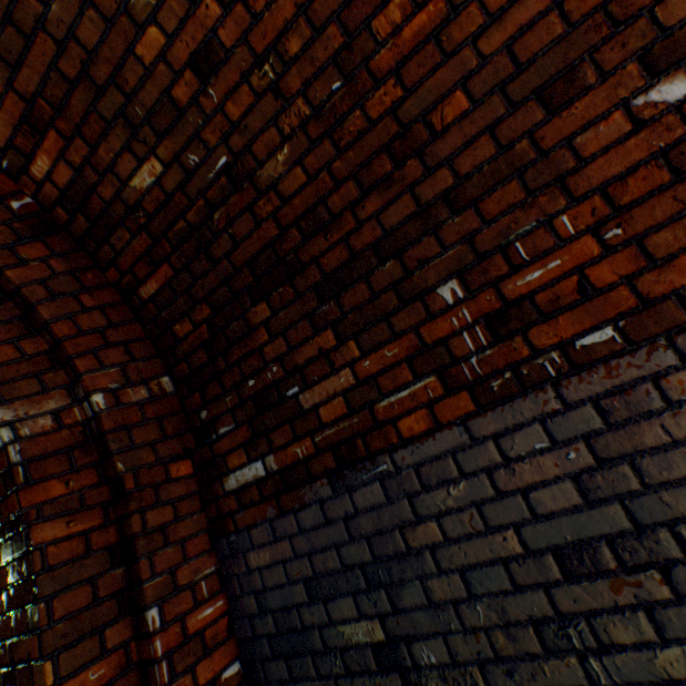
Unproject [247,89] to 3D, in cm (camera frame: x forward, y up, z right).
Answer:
(144, 102, -38)

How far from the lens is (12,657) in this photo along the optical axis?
140cm

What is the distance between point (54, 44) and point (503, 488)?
95.7 inches

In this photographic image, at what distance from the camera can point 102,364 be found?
5.73 feet

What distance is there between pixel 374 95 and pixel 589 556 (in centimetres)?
169

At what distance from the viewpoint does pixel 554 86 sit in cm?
111

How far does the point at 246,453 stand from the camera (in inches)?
68.5

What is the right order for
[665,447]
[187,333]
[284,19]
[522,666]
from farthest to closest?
[187,333] → [284,19] → [522,666] → [665,447]

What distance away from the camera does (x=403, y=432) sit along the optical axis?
1.35 metres

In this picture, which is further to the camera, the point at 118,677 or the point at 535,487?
the point at 118,677

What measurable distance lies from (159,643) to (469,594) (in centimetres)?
123

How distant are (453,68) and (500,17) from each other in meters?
0.18

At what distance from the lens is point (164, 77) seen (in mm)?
1482

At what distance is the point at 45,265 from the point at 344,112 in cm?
159

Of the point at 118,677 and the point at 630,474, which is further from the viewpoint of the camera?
the point at 118,677

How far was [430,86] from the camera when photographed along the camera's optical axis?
125cm

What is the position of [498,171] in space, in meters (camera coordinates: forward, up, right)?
(1.20, 0.58, 0.53)

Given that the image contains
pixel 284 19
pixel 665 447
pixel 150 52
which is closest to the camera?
pixel 665 447

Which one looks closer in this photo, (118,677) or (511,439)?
(511,439)

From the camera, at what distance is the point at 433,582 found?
1.26 m

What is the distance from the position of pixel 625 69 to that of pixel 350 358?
125 centimetres

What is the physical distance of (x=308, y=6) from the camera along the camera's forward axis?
1283 millimetres

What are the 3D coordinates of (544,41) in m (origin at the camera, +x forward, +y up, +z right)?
(1.11, 0.94, 0.63)
